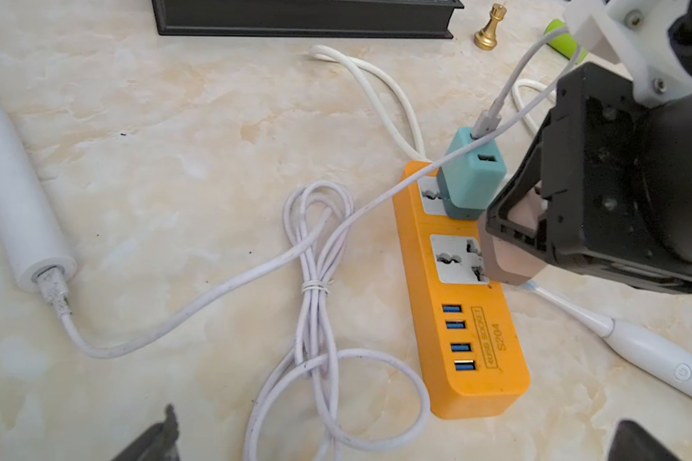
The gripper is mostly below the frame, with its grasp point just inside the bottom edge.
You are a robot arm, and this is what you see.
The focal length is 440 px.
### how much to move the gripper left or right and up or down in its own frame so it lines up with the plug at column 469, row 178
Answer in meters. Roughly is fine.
right: 0.04 meters, then down: 0.02 meters

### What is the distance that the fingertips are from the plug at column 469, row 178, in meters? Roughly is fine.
0.19 meters

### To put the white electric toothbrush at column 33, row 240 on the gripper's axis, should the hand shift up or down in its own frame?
down

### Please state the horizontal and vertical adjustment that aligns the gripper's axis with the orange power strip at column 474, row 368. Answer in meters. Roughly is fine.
right: 0.04 meters, then down: 0.09 meters

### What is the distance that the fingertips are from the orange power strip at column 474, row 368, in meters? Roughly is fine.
0.14 meters

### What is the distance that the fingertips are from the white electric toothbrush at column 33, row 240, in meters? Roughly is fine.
0.23 meters

